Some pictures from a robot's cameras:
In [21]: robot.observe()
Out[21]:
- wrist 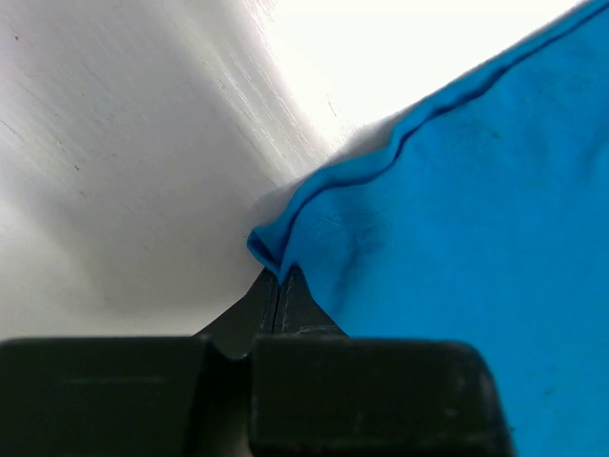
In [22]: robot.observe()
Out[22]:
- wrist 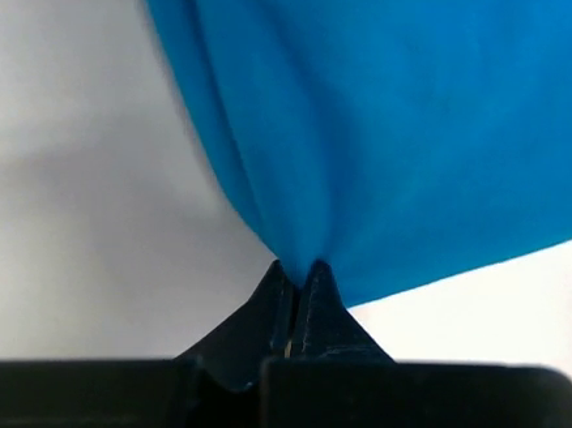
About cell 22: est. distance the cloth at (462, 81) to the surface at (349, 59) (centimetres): 3.8
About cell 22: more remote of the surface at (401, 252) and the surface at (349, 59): surface at (401, 252)
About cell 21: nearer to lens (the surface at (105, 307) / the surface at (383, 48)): surface at (383, 48)
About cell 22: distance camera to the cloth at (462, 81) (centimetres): 14.5
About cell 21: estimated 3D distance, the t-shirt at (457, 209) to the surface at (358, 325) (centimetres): 6.8
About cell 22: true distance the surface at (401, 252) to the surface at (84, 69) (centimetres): 10.5
